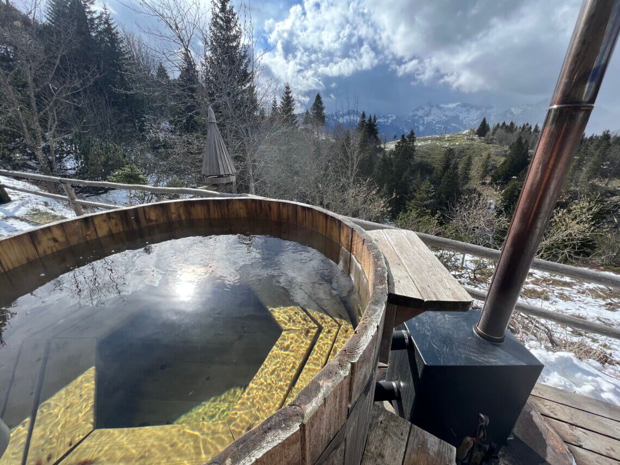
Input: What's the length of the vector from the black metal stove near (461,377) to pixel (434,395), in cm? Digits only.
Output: 12
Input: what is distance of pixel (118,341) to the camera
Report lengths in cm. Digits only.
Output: 108
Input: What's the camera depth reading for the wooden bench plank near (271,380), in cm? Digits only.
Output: 104
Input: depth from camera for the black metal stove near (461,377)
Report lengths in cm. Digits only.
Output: 117
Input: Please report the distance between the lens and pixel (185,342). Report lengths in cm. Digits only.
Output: 108
